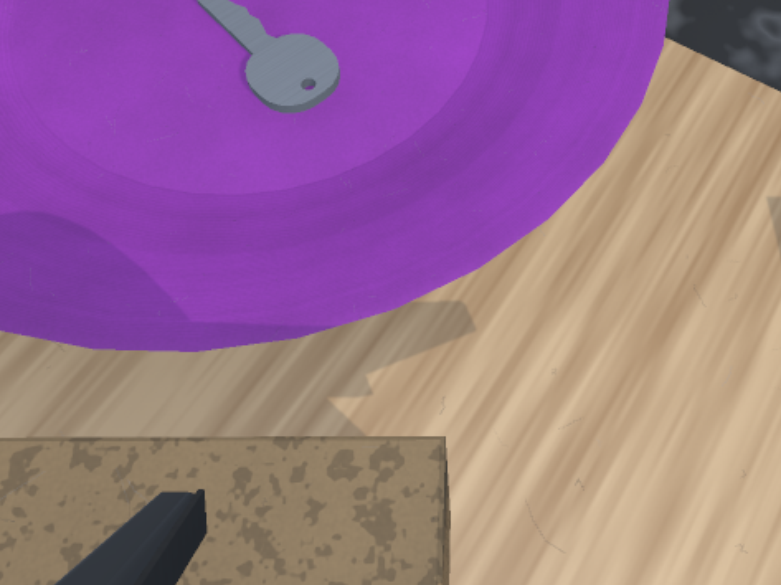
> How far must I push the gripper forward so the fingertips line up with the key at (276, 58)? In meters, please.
0.140 m
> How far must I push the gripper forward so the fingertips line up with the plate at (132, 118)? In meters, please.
0.129 m
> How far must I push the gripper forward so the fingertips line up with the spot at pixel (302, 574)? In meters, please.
0.009 m
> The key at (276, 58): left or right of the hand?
left
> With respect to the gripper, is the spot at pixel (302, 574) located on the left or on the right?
left
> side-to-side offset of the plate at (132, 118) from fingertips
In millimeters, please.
left by 108 mm
